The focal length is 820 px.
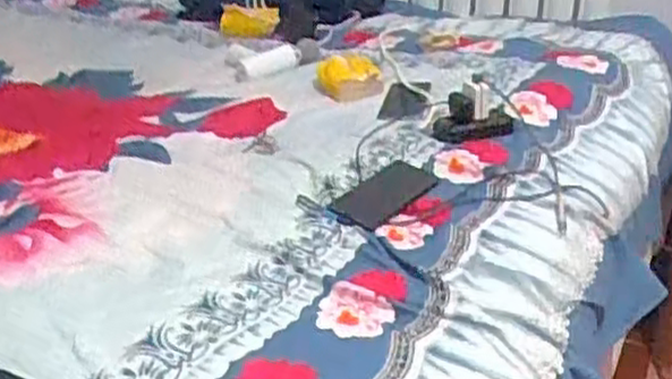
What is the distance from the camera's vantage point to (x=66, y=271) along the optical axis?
0.89 m

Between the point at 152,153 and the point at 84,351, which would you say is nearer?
the point at 84,351

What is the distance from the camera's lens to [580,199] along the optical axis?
1.08m

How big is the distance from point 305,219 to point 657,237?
885mm

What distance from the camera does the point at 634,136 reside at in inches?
51.34

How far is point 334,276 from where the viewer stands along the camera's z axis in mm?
919

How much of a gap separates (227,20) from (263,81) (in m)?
0.23

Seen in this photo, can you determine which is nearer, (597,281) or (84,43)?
(597,281)

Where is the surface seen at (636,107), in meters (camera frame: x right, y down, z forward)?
(0.524, -0.143, 1.407)

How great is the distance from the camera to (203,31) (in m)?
1.57

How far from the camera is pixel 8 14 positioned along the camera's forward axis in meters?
1.69

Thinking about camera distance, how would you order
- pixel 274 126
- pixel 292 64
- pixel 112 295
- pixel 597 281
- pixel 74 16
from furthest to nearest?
pixel 74 16 → pixel 292 64 → pixel 274 126 → pixel 597 281 → pixel 112 295

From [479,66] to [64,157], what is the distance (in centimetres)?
69.4

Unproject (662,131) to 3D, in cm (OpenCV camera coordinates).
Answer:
(56.7, -10.2, 140.0)

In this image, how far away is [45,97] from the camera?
1311mm

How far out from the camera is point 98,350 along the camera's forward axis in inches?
30.38

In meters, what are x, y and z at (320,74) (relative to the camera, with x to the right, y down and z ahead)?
(-0.027, -0.197, 1.413)

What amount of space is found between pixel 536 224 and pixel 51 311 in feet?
1.88

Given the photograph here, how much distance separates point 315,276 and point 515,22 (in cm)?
84.6

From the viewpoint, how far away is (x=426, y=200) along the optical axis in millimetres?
1058

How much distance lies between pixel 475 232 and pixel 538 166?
19.3 centimetres

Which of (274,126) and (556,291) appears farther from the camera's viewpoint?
(274,126)

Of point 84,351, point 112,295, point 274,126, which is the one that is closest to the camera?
point 84,351
